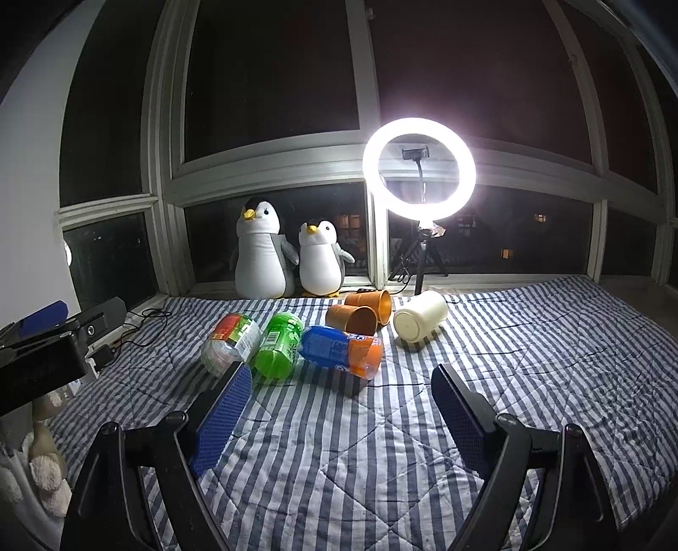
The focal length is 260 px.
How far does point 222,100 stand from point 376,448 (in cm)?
100.2

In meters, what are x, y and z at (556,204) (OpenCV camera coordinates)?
(0.776, -0.321, 0.657)

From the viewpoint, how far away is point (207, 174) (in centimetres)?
70.3

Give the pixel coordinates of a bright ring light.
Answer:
(418, 170)

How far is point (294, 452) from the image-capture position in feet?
0.875

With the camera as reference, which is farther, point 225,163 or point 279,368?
point 225,163

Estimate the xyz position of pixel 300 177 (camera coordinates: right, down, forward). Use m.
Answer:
(-0.116, -0.332, 0.694)

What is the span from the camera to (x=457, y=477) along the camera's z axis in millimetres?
211

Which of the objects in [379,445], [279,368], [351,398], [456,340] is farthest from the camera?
[456,340]

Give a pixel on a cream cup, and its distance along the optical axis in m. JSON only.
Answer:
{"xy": [420, 321], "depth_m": 0.450}

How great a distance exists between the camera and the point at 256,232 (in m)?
0.680

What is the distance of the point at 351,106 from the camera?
2.031 ft

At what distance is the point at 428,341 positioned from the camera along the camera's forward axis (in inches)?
18.70

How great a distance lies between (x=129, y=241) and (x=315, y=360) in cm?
77.9

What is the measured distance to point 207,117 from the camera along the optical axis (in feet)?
2.151

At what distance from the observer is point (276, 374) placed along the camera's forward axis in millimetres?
403

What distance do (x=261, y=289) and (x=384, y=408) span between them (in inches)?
19.96

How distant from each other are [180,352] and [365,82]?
0.853 m

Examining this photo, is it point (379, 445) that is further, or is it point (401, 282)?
point (401, 282)

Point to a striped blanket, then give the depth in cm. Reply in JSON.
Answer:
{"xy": [530, 352], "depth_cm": 38.8}
